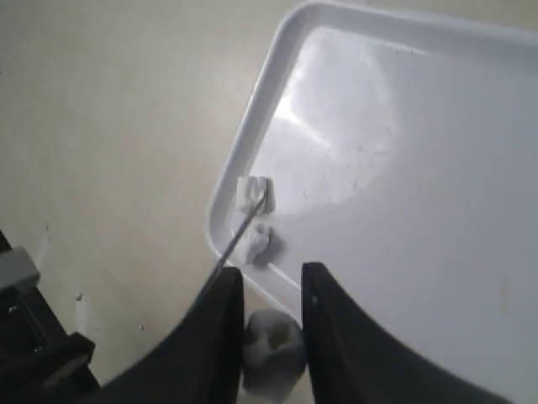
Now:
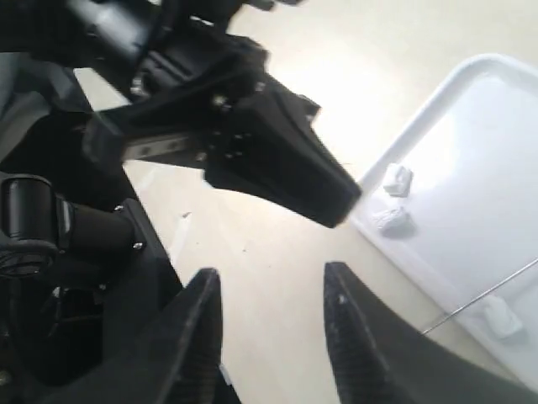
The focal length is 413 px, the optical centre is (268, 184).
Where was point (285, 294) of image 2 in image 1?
hidden
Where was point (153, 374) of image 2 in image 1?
on the gripper
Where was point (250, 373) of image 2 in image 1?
out of view
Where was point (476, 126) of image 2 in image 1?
[321, 95]
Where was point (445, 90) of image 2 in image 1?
[275, 57]
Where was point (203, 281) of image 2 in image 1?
on the gripper
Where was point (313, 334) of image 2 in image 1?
out of view
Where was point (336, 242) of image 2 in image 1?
hidden
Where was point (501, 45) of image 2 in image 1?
out of view
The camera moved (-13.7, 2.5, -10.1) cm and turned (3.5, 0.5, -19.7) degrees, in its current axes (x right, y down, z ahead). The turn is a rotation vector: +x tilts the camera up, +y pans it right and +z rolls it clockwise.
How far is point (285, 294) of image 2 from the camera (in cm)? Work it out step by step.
Match in image 1: hidden, so can't triangulate
Depth: about 41.7 cm
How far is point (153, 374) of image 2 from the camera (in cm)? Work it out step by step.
Match in image 1: it moves with the camera, so can't triangulate
Depth: about 6.8 cm
